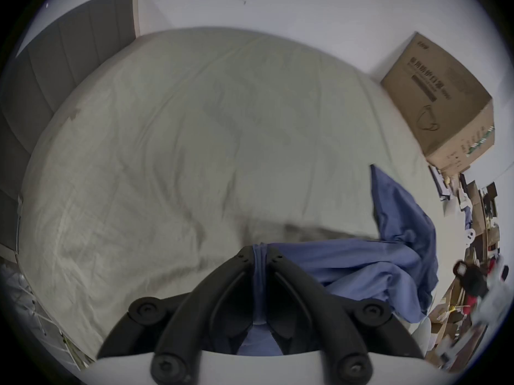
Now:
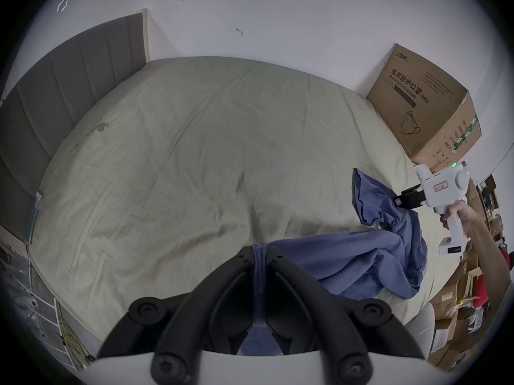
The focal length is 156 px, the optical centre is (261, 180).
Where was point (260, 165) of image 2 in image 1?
[261, 161]
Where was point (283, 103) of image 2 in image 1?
[291, 78]
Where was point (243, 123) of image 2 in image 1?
[239, 100]
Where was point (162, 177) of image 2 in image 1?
[125, 180]
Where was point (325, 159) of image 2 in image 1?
[345, 155]
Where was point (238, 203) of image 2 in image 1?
[226, 222]
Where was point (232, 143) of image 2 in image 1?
[221, 128]
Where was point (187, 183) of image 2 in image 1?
[155, 189]
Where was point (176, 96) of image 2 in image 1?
[158, 69]
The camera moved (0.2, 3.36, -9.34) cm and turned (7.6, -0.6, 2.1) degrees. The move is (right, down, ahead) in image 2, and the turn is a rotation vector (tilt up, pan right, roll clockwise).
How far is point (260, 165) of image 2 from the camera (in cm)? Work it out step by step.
In image 1: (261, 161)
Lens distortion: small
Corrected for the turn = (261, 161) rotated by (-7.6, 0.6, -2.1) degrees = (262, 182)
Parallax in y = 182 - 165 = 17 px
Pixels from centre = 182 - 180 = 2 px
Depth = (focal length × move down - pixels from centre × move ahead) / parallax = (156 × 3.36 - 2 × (-9.34)) / 17 = (524.16 - (-18.68)) / 17 = 542.84 / 17 = 31.9 cm
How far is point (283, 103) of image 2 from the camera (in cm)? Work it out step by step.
In image 1: (291, 78)
Lens distortion: too large to triangulate
Depth ≈ 46.7 cm
